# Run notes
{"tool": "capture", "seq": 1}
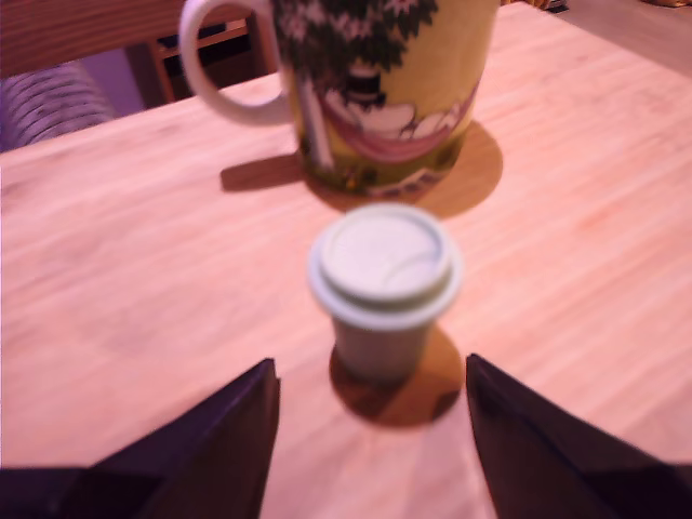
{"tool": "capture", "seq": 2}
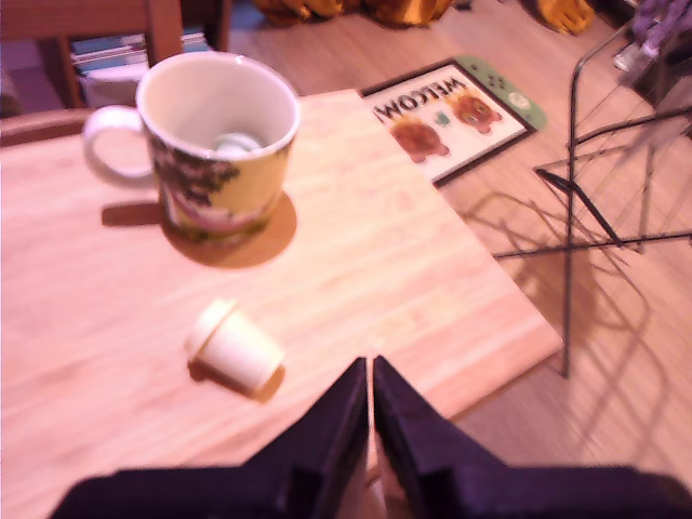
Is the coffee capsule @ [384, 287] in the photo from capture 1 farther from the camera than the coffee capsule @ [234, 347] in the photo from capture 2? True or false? False
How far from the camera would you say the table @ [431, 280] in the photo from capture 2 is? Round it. 13 inches
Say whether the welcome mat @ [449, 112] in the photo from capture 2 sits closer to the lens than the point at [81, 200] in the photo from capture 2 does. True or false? False
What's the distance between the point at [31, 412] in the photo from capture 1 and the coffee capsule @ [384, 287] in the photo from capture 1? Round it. 4 inches
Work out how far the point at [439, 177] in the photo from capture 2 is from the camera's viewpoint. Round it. 59 inches
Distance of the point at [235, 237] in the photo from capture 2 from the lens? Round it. 12 inches
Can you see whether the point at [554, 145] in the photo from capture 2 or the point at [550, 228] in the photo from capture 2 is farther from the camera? The point at [554, 145] in the photo from capture 2
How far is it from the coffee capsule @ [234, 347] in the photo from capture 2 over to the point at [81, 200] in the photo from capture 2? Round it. 6 inches
